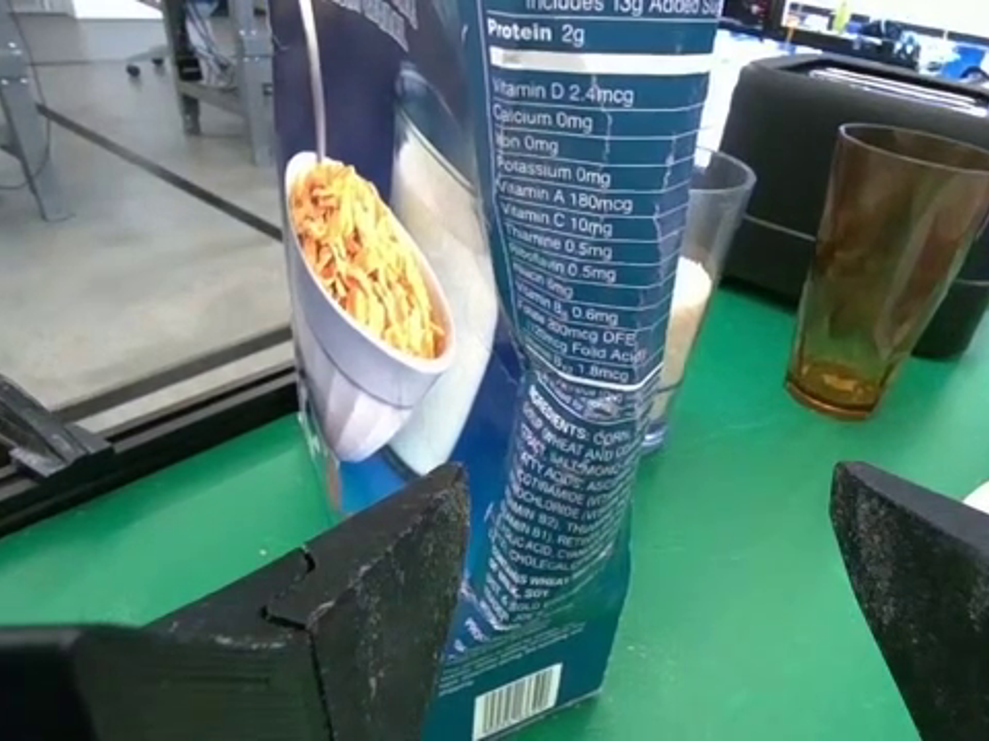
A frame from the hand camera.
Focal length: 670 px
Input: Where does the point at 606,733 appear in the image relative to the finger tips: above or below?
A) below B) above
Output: A)
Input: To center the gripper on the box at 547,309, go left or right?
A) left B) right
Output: A)
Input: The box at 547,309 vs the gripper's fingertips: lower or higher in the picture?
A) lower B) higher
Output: B)
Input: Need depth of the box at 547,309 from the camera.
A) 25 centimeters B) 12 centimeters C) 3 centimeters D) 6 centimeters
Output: B)
